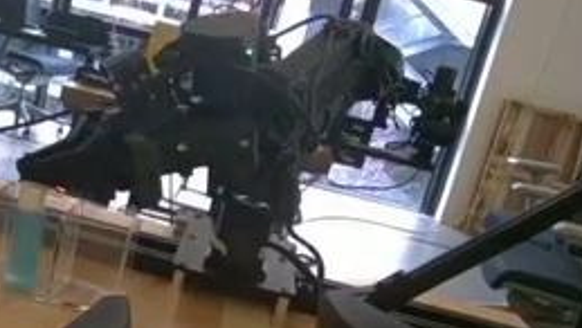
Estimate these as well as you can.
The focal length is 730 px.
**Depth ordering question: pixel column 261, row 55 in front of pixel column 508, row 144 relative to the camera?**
yes

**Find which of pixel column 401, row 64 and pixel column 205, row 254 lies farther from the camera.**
Pixel column 401, row 64 is the more distant one.

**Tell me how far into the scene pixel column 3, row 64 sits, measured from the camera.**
That's 403 cm.

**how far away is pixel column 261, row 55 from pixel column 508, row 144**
It's about 382 cm.

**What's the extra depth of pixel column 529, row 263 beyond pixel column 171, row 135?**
Something like 197 cm.

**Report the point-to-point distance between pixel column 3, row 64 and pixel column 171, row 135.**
~378 cm

